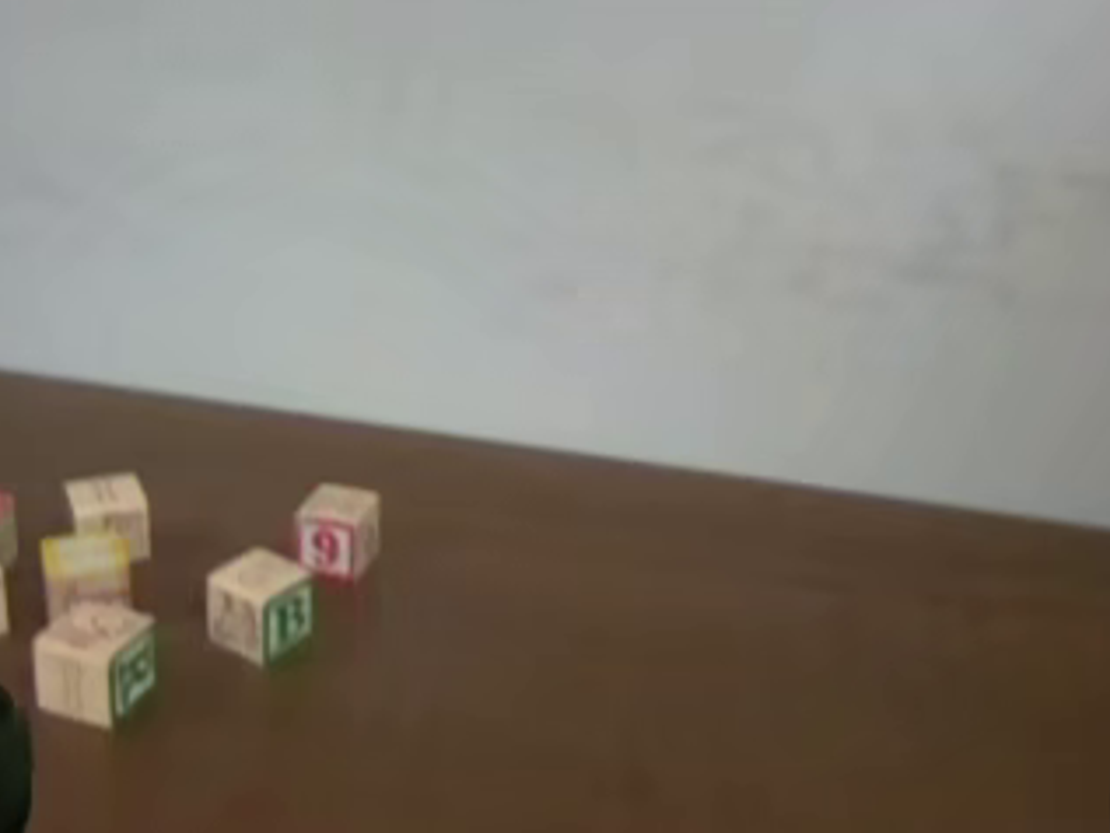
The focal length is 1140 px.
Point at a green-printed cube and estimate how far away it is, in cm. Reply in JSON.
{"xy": [264, 586], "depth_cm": 44.5}
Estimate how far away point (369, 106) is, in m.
0.614
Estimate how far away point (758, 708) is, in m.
0.453
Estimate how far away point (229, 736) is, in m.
0.408
